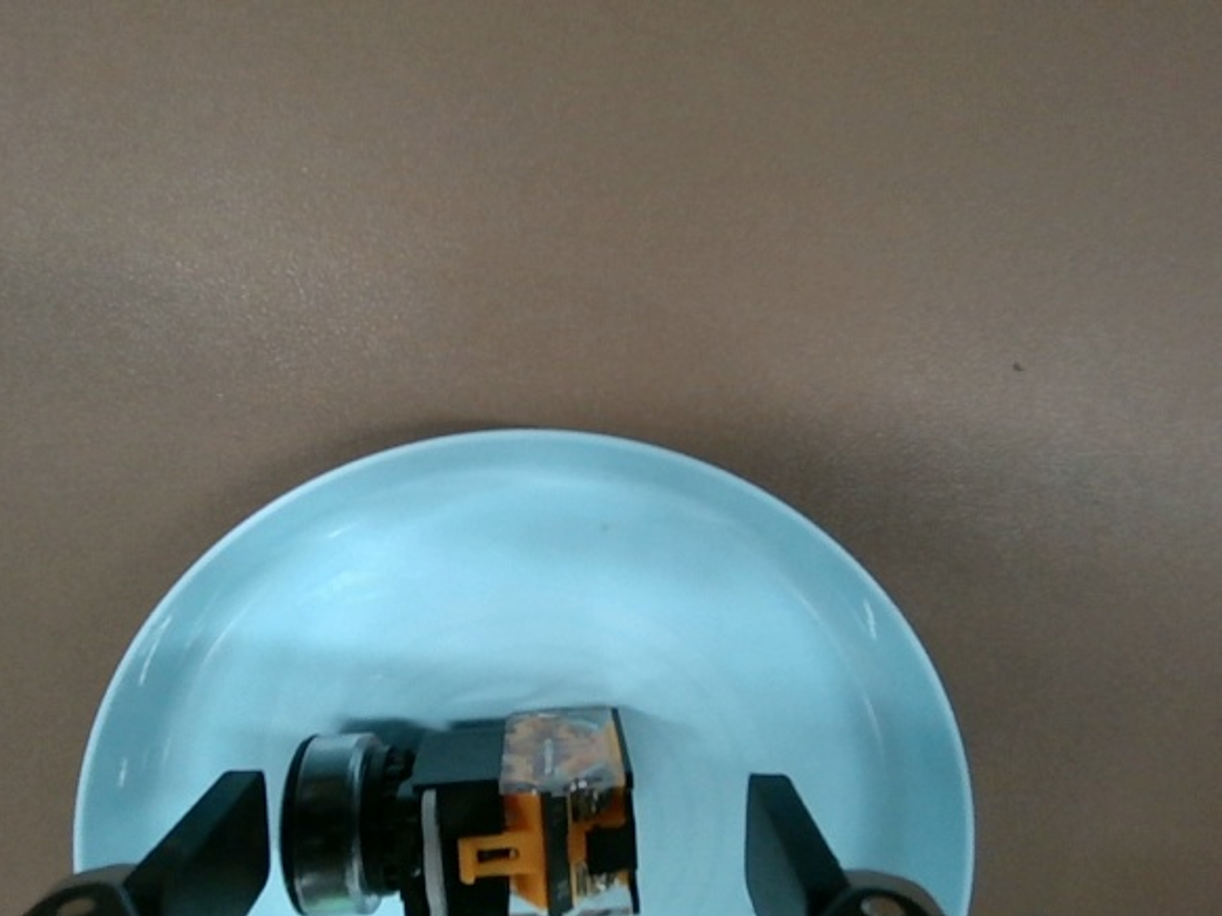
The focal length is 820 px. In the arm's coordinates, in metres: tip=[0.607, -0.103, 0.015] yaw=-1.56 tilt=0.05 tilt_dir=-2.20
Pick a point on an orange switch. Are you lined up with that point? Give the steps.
Orange switch: pixel (489, 820)
Going straight down, the gripper lands at: (507, 819)
Gap right in the picture ≈ -0.003 m
Gap up in the picture ≈ 0.007 m
Picture right, in the arm's axes = (cos(yaw), sin(yaw)) = (cos(-1.56), sin(-1.56)) = (0.011, -1.000)
Picture up, in the arm's axes = (-sin(yaw), cos(yaw)) = (1.000, 0.011)
Move = gap right · picture right + gap up · picture up = -0.003 · (0.011, -1.000) + 0.007 · (1.000, 0.011) = (0.007, 0.003) m
New position = tip + move = (0.607, -0.103) + (0.007, 0.003) = (0.614, -0.100) m
Distance to move = √(0.007² + 0.003²) = 0.008 m
Lined up (within 0.02 m)? 0.008 < 0.02, so yes
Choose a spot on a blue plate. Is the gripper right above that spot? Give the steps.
Blue plate: pixel (512, 543)
Going straight down, the gripper lands at: (507, 819)
Gap right in the picture ≈ 0.003 m
Gap up in the picture ≈ 0.054 m
Picture right, in the arm's axes = (cos(yaw), sin(yaw)) = (cos(-1.56), sin(-1.56)) = (0.011, -1.000)
Picture up, in the arm's axes = (-sin(yaw), cos(yaw)) = (1.000, 0.011)
Move = gap right · picture right + gap up · picture up = 0.003 · (0.011, -1.000) + 0.054 · (1.000, 0.011) = (0.054, -0.002) m
New position = tip + move = (0.607, -0.103) + (0.054, -0.002) = (0.661, -0.105) m
Distance to move = √(0.054² + (-0.002)²) = 0.054 m
Lined up (within 0.02 m)? 0.054 ≥ 0.02, so no
